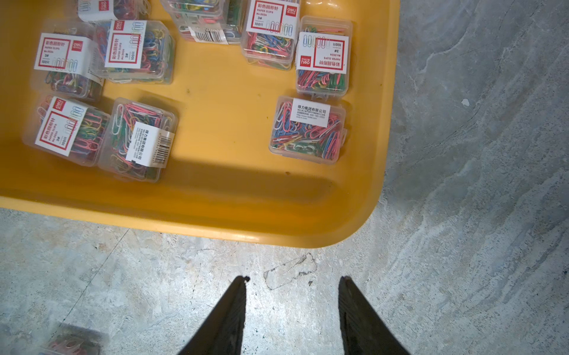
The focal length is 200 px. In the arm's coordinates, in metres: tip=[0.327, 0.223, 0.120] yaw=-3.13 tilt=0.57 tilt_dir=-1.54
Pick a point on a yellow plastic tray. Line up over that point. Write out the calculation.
Yellow plastic tray: pixel (232, 191)
Going straight down, the gripper lands at: (291, 239)
Gap right in the image ≈ -0.063 m
Gap up in the image ≈ 0.047 m
Image right, in the arm's axes = (cos(yaw), sin(yaw)) = (cos(-3.13), sin(-3.13)) = (-1.000, -0.012)
Image up, in the arm's axes = (-sin(yaw), cos(yaw)) = (0.012, -1.000)
Move = gap right × image right + gap up × image up = -0.063 × (-1.000, -0.012) + 0.047 × (0.012, -1.000) = (0.064, -0.046) m
New position = tip + move = (0.327, 0.223) + (0.064, -0.046) = (0.391, 0.177) m
Length of the move = √(0.064² + (-0.046)²) = 0.079 m
Already lined up (within 0.02 m)? 0.079 ≥ 0.02, so no
